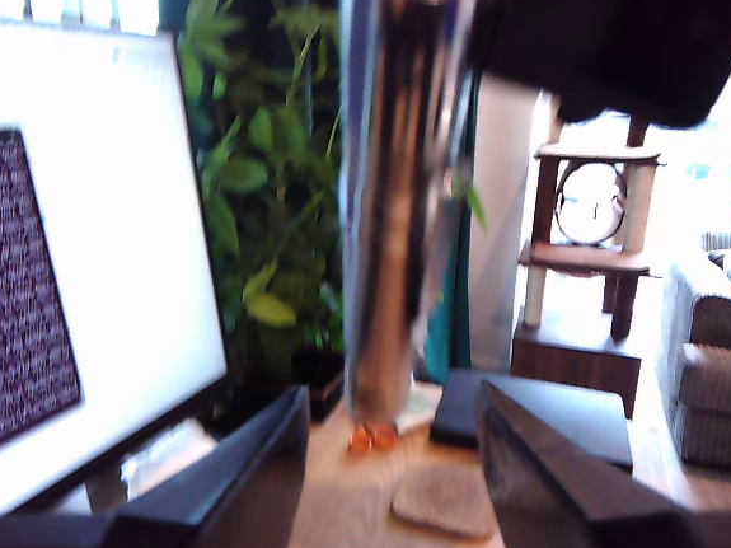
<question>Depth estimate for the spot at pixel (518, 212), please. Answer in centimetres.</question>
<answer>224.2 centimetres</answer>
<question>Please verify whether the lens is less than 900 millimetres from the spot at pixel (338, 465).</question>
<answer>yes</answer>
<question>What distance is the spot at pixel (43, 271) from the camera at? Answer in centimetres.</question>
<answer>40.0 centimetres</answer>
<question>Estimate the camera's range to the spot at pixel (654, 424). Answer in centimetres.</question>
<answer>212.8 centimetres</answer>
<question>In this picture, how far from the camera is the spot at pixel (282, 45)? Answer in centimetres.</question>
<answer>70.8 centimetres</answer>
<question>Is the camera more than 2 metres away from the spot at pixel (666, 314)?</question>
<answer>yes</answer>
